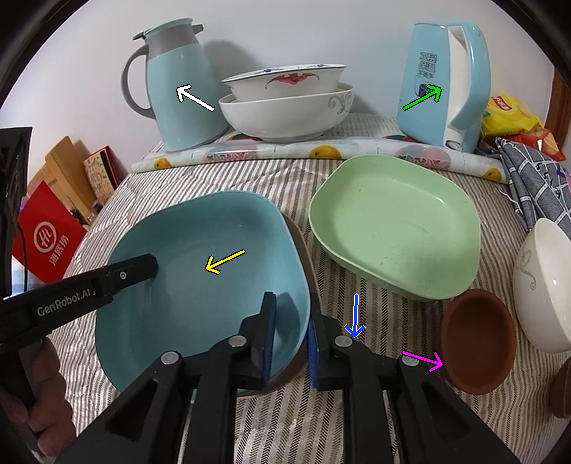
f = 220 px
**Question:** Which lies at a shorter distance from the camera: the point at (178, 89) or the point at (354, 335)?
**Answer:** The point at (354, 335)

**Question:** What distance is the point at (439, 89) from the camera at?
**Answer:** 18.3 centimetres

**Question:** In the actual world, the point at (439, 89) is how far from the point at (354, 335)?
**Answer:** 30.6 centimetres

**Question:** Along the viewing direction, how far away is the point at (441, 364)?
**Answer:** 9.3 centimetres

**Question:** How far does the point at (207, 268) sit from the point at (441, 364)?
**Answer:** 17.6 centimetres

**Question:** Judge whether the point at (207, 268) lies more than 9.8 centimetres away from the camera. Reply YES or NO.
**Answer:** YES

